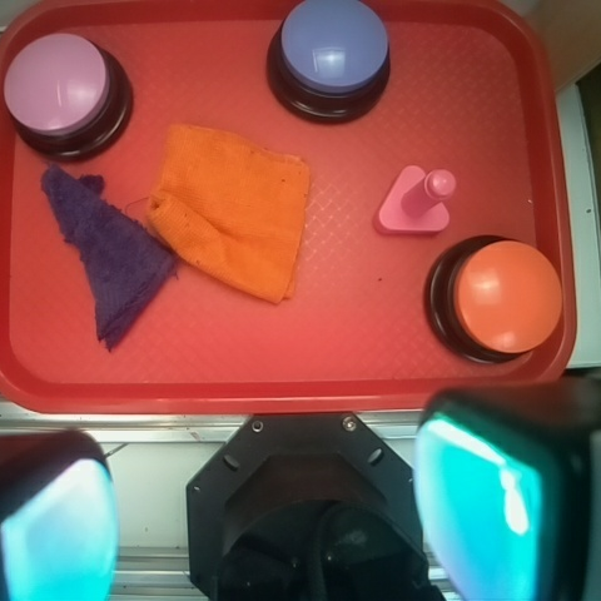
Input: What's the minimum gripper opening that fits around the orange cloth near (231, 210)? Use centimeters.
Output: 10.1 cm
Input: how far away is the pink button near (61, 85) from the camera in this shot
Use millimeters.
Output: 261 mm
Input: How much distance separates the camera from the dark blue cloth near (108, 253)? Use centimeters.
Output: 28.1 cm
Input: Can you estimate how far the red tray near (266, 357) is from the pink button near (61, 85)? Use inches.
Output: 8.9 in
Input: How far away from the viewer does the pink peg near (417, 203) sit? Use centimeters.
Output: 26.5 cm
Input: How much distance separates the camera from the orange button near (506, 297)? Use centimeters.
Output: 25.3 cm
